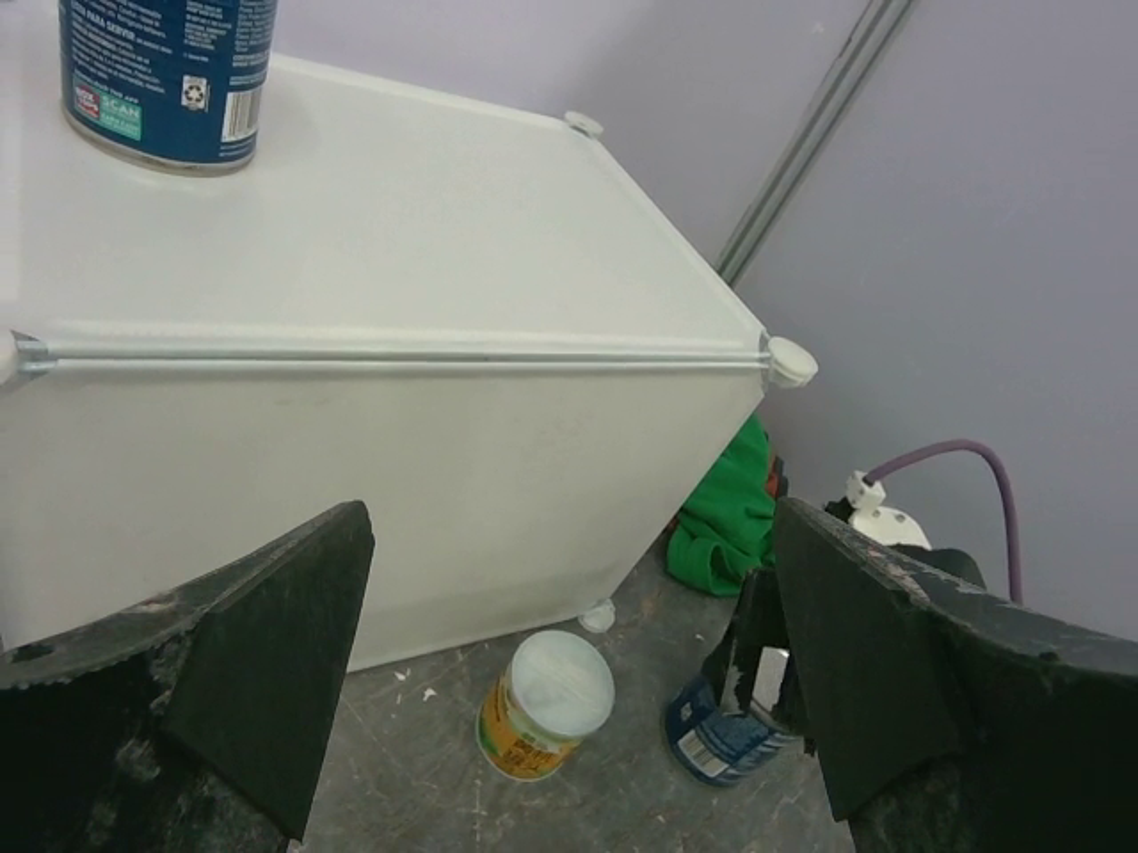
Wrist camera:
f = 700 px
Tell me: right or left, which way does the blue can at (164, 75) have to move to be centred across the width of the photo? Return JSON.
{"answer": "right"}

Across the image, toward the blue can at (164, 75), which way does the green cloth at (721, 541) need to go? Left or right? Return JSON.
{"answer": "left"}

In the picture, does the path from the blue can at (164, 75) to the green cloth at (721, 541) go down or up? Return JSON.
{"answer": "down"}

For the blue can at (164, 75) to reach the yellow can at (555, 693), which depth direction relative to the camera is needed: farther or closer? Return JSON.
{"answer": "farther"}

The yellow can at (555, 693) doesn't move. Which way, right or left, does the blue can at (164, 75) need to travel in the image to reach it? Return JSON.
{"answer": "right"}

Can you tell me if the yellow can at (555, 693) is too wide for a gripper that opens to 3 centimetres? Return JSON.
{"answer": true}

Does moving the green cloth at (721, 541) to where the yellow can at (555, 693) is mean moving it farther from the camera or closer to the camera? Return JSON.
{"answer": "closer"}

